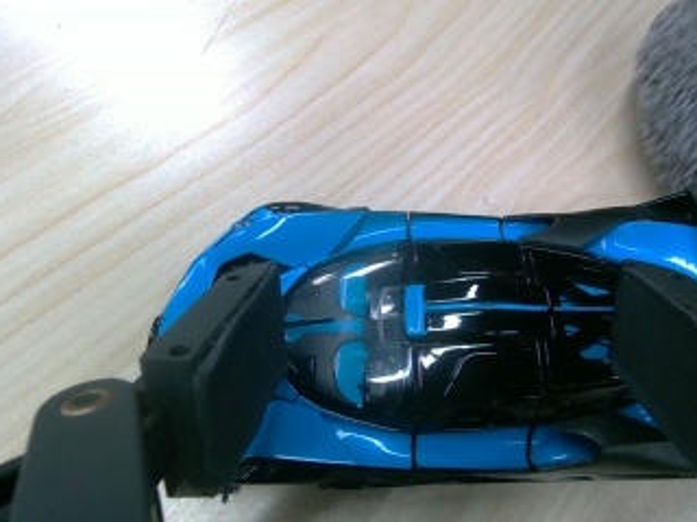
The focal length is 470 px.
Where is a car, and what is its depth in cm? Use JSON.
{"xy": [449, 383], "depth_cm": 9.6}
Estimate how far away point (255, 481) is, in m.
0.084
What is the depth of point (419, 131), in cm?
16.8
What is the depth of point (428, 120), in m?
0.171
